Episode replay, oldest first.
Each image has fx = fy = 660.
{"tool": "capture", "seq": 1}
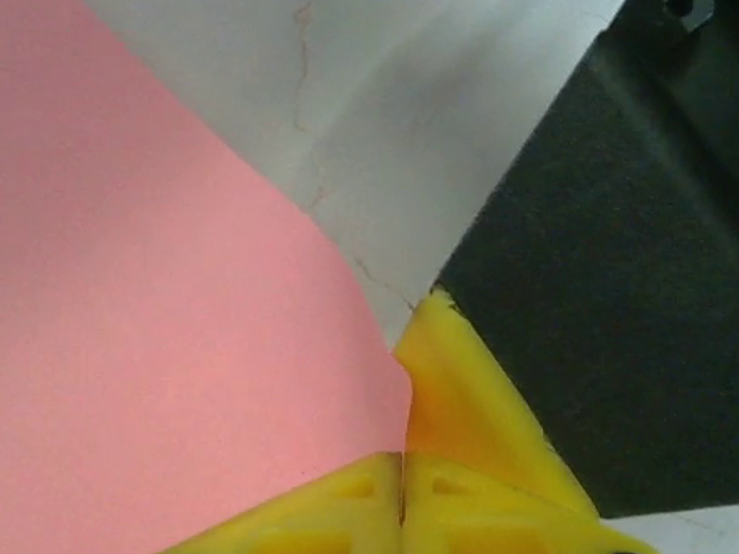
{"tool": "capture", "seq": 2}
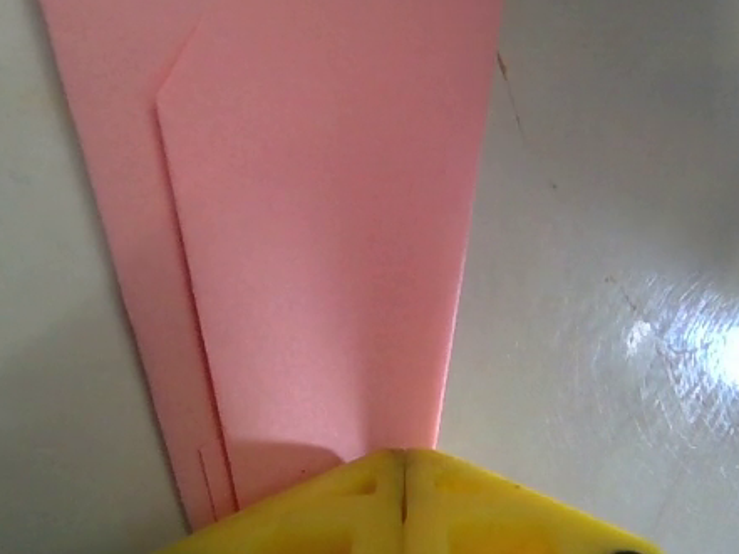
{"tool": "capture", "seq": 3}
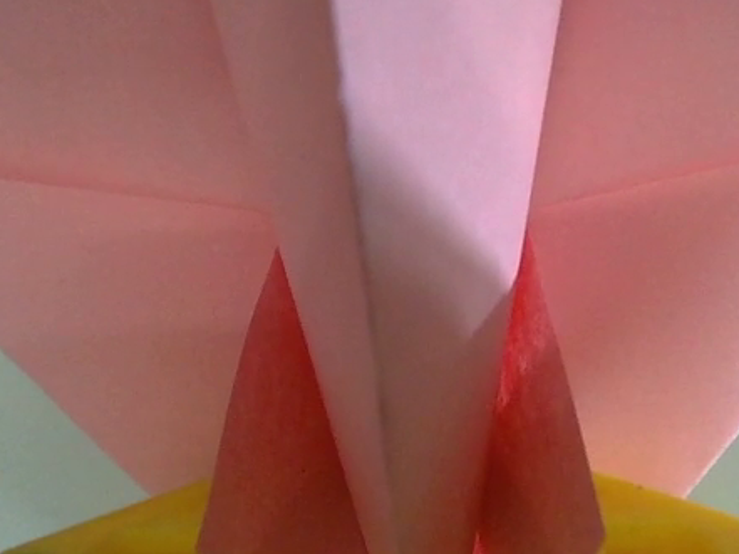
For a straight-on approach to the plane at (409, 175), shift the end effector 0 millimeters right and 51 millimeters up.
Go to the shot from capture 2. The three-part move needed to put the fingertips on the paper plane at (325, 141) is 10 millimeters left, 47 millimeters up and 13 millimeters forward.
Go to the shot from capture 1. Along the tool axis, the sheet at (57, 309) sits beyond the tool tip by 40 millimeters.
